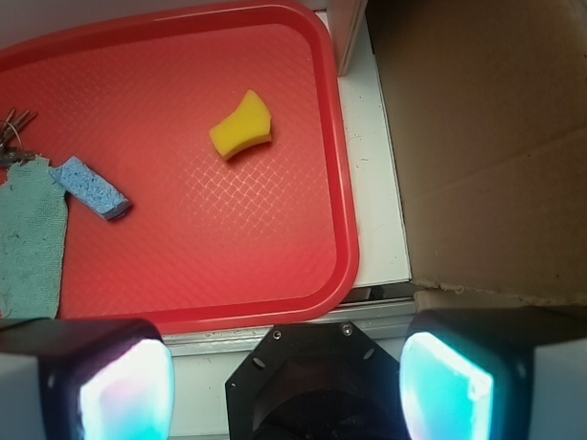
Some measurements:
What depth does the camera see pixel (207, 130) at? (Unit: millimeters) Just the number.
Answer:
245
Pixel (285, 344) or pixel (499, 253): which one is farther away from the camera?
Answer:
pixel (285, 344)
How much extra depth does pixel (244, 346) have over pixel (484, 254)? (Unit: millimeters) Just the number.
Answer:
69
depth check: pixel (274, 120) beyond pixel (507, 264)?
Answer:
Yes
